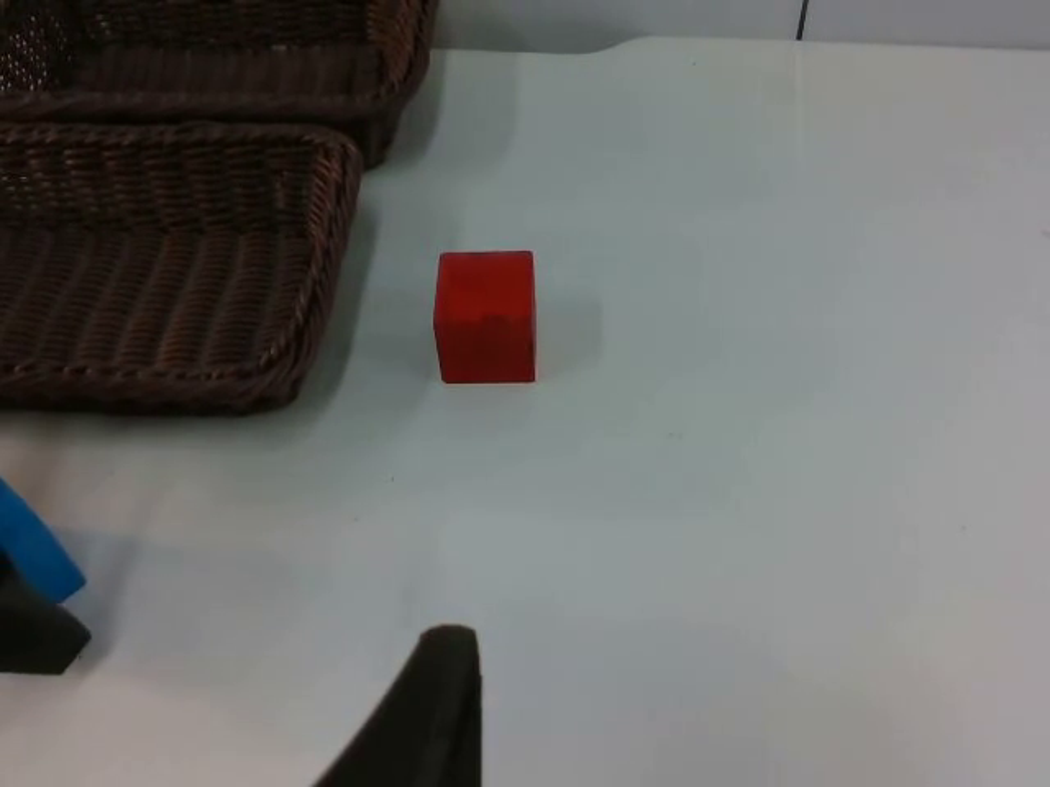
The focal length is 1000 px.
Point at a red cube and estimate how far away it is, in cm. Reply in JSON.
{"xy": [486, 287], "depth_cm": 49.4}
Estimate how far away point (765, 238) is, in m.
0.584
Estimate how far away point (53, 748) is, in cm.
40.2
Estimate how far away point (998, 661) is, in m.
0.411
